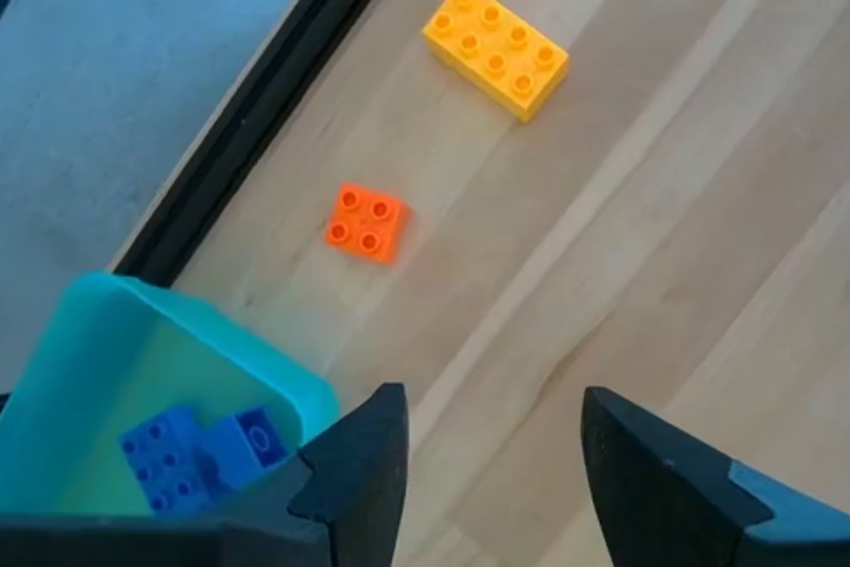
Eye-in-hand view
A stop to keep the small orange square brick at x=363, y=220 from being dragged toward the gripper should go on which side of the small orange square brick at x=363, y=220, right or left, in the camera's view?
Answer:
right
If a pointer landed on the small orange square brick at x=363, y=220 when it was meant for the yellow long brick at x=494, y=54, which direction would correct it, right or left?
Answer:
right
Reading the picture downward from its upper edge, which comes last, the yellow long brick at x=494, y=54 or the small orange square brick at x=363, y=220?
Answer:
the small orange square brick
